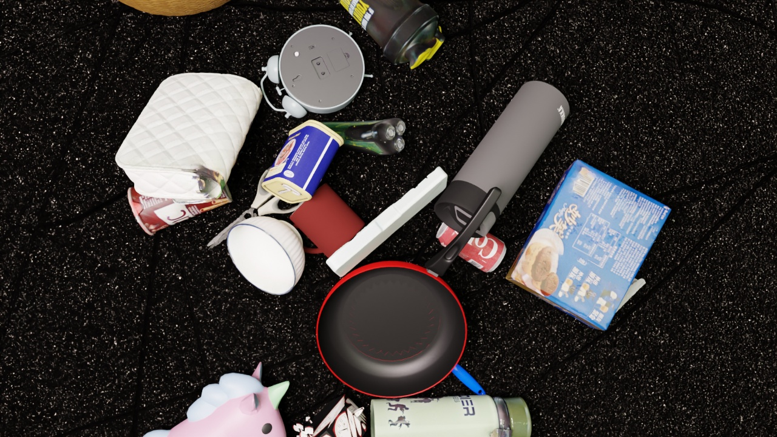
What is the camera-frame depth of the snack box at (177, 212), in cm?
78.2
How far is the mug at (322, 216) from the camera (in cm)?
80.9
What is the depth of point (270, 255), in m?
0.757
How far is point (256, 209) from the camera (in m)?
0.815
